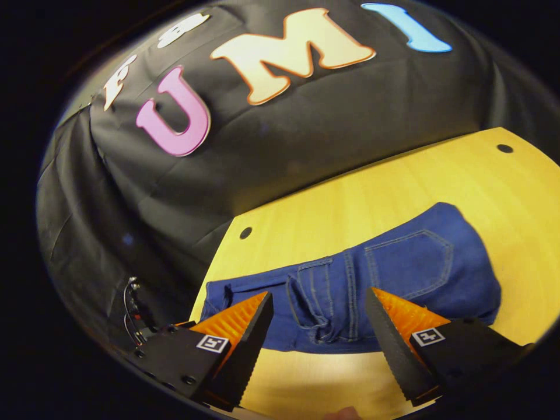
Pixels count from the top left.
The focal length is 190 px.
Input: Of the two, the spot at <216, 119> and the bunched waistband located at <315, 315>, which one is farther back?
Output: The spot at <216, 119>
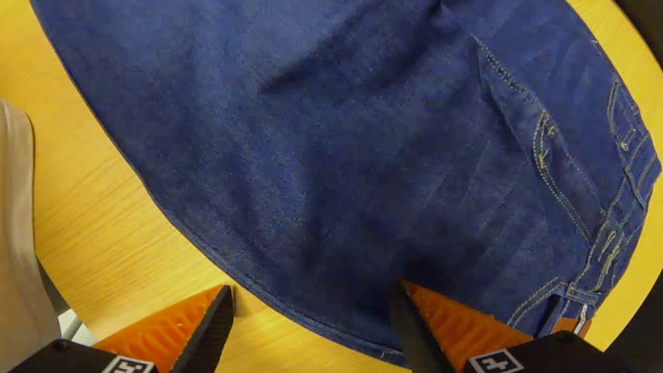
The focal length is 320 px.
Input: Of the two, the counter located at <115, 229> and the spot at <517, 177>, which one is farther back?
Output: The spot at <517, 177>
